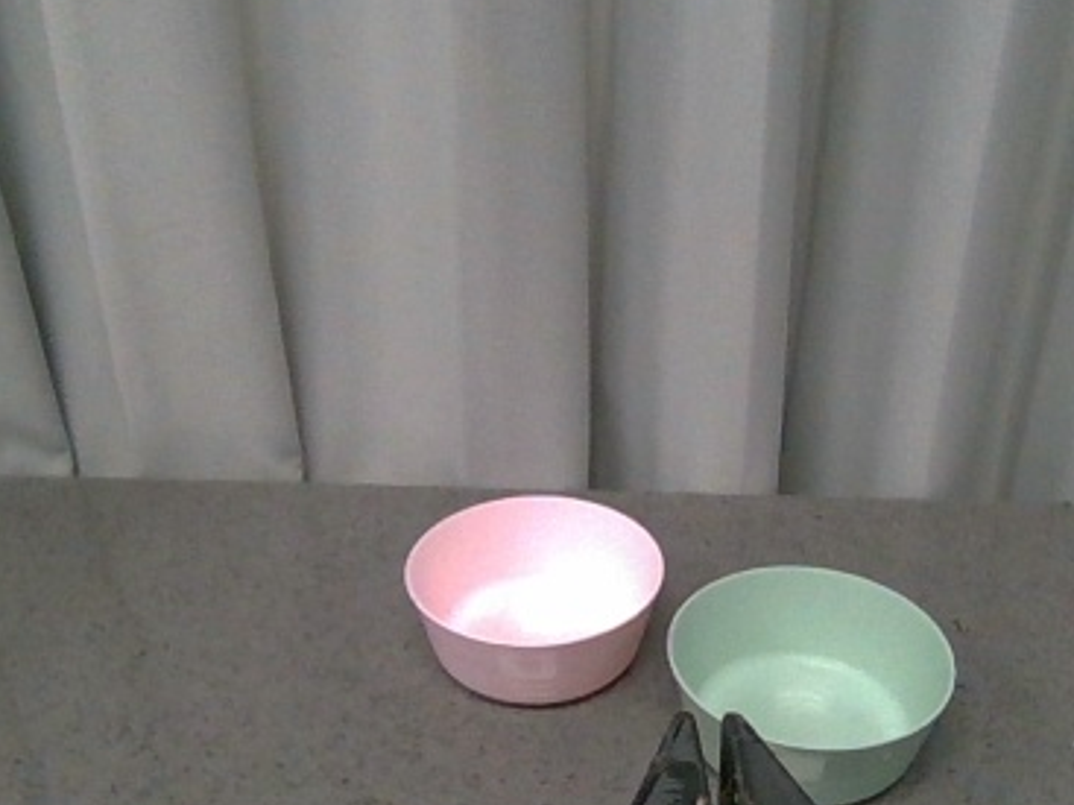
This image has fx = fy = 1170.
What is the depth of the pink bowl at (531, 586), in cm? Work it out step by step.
Actual size ≈ 11.4 cm
Edges: (411, 600), (654, 600)
Size in the image = 654 - 411 = 243 px
Distance from the camera = focal length · actual size / size in the image = 1170 · 11.4 / 243 = 54.9 cm
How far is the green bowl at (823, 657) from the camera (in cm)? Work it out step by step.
Actual size ≈ 11.6 cm
Edges: (674, 615), (928, 729)
Size in the image = √((928 - 674)² + (729 - 615)²) = 278 px
Distance from the camera = focal length · actual size / size in the image = 1170 · 11.6 / 278 = 48.8 cm
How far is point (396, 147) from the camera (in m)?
0.593
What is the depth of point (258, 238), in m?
0.627
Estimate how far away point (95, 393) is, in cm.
68.7
